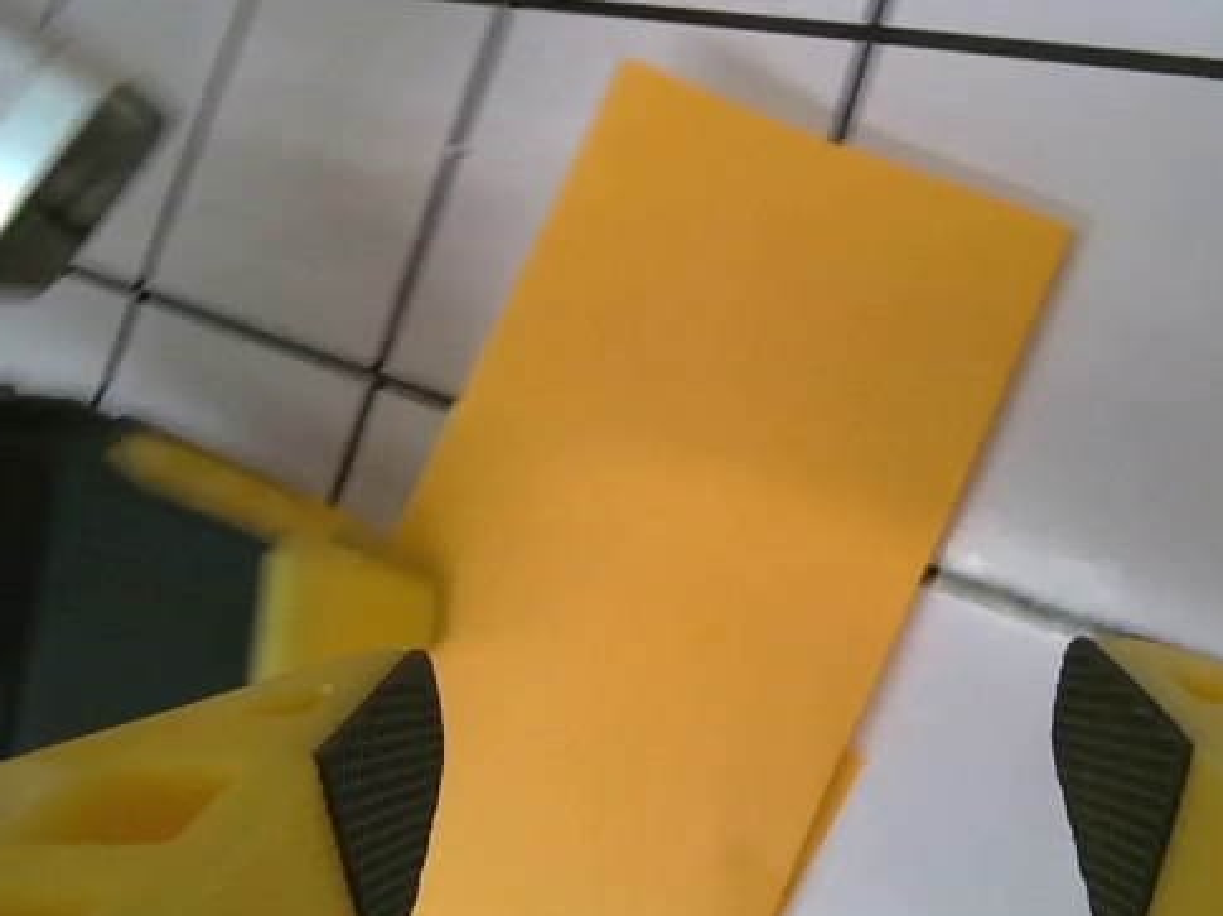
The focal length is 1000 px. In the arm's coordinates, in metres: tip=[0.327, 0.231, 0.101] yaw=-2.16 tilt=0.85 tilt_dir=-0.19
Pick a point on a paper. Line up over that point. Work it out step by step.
Paper: at (727, 475)
Spot straight below the gripper: (959, 668)
Gap right in the picture ≈ -0.042 m
Gap up in the picture ≈ 0.037 m
Picture right, in the arm's axes = (cos(yaw), sin(yaw)) = (cos(-2.16), sin(-2.16)) = (-0.556, -0.831)
Picture up, in the arm's axes = (-sin(yaw), cos(yaw)) = (0.831, -0.556)
Move = gap right * picture right + gap up * picture up = -0.042 * (-0.556, -0.831) + 0.037 * (0.831, -0.556) = (0.054, 0.014) m
Target = tip + move = (0.327, 0.231) + (0.054, 0.014) = (0.381, 0.245) m
Distance to move = sqrt(0.054^2 + 0.014^2) = 0.056 m
Lined up before moving (within 0.02 m)? 0.056 >= 0.02, so no
